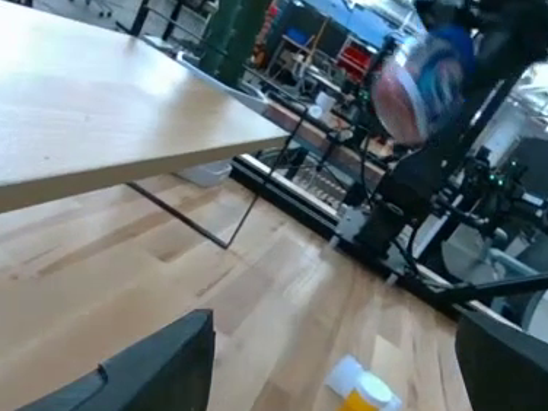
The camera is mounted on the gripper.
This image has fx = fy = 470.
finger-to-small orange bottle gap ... 0.23 m
